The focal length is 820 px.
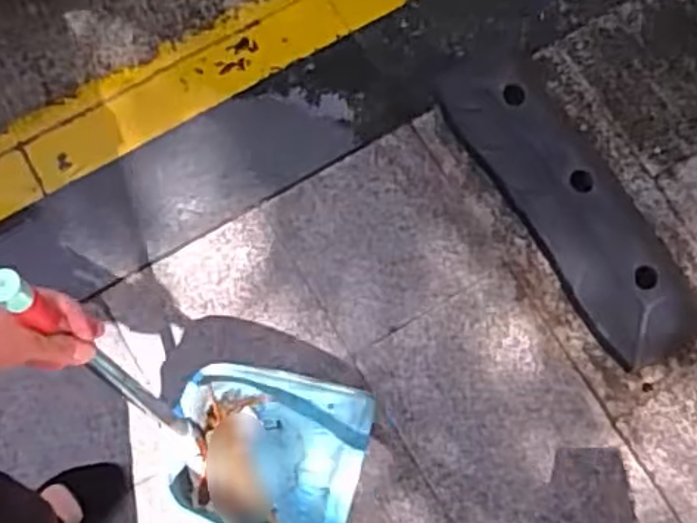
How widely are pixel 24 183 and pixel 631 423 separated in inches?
41.38

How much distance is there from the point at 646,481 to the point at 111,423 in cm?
82.3

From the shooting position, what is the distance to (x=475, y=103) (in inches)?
53.44

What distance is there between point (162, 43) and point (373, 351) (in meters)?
0.657

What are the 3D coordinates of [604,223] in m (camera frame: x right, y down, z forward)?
(0.399, -0.059, 1.290)

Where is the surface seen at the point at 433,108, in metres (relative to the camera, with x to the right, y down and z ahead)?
(0.146, -0.262, 1.417)

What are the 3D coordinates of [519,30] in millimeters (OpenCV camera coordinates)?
(297, -402, 1447)

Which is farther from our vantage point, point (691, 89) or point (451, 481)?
point (691, 89)

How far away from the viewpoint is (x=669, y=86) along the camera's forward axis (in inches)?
55.96

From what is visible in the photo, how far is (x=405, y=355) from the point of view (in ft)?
4.251

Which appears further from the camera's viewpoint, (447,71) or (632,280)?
(447,71)

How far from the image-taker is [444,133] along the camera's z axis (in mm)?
1407

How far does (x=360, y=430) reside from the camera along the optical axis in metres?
1.208

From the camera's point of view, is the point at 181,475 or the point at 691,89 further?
the point at 691,89

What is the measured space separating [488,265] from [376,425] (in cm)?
31.3

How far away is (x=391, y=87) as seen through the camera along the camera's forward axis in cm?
142.8

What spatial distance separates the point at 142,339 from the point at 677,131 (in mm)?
949

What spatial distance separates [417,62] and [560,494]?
2.459ft

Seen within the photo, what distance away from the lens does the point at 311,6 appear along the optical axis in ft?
4.805

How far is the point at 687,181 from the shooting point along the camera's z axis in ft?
4.521

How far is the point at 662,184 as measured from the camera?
1374 millimetres
